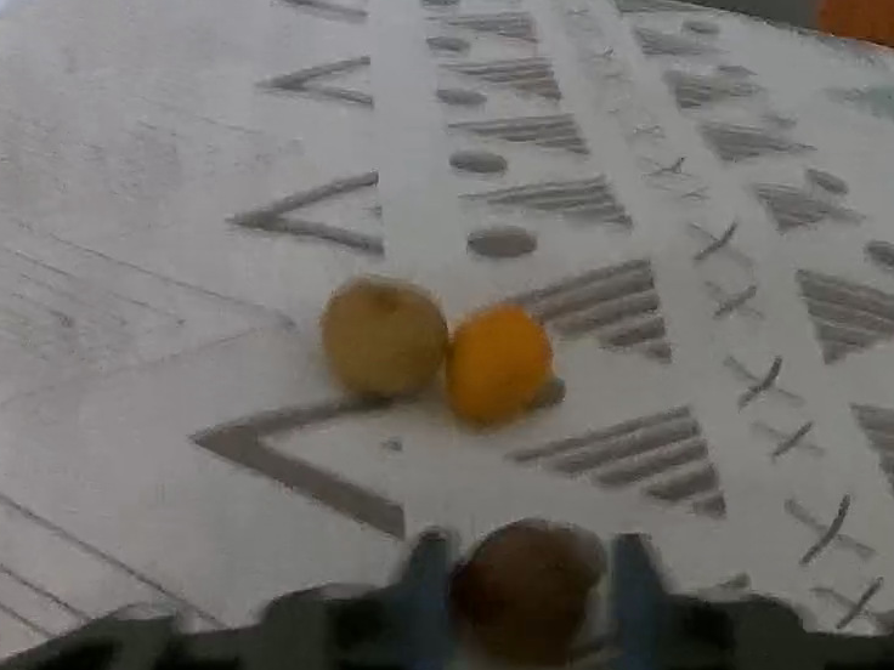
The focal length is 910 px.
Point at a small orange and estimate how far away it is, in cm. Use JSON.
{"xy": [499, 363], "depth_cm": 19.8}
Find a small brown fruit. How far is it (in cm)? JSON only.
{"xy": [527, 590], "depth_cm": 14.0}
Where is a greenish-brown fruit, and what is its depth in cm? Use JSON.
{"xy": [382, 338], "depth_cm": 19.4}
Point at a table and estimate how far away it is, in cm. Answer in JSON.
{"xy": [84, 211], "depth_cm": 23.3}
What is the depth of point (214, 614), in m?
0.15
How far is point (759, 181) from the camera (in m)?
0.30
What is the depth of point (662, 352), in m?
0.23
